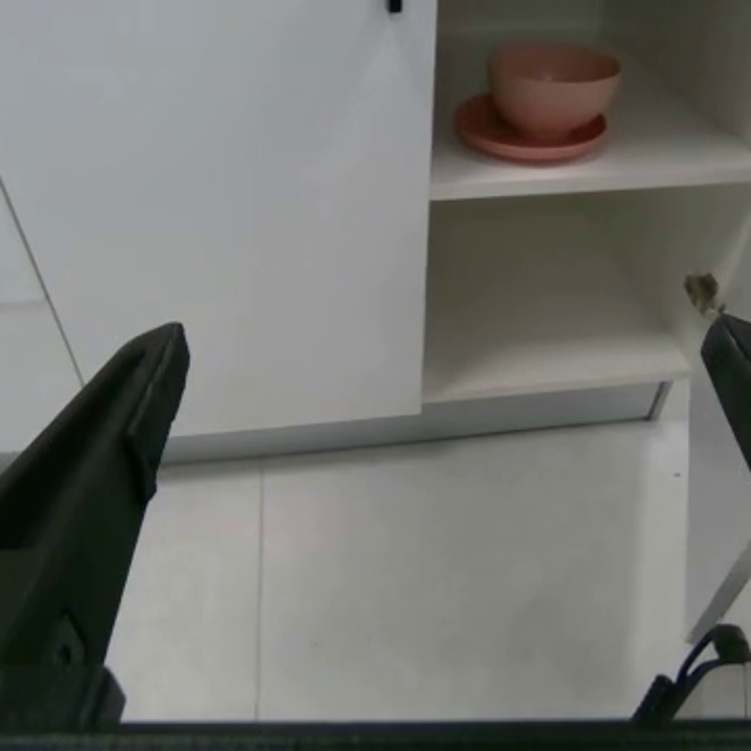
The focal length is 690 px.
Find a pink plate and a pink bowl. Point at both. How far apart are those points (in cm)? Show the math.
Pink plate: pixel (485, 132), depth: about 73.2 cm
Pink bowl: pixel (551, 101), depth: about 69.3 cm
Difference across the image: about 6.6 cm
Depth difference = 73.2 - 69.3 = 3.9 cm
Total distance = sqrt(difference across the image^2 + depth difference^2) = sqrt(6.6^2 + 3.9^2) = 7.7 cm
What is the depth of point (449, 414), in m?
0.898
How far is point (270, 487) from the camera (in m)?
0.875
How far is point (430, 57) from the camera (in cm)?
56.4
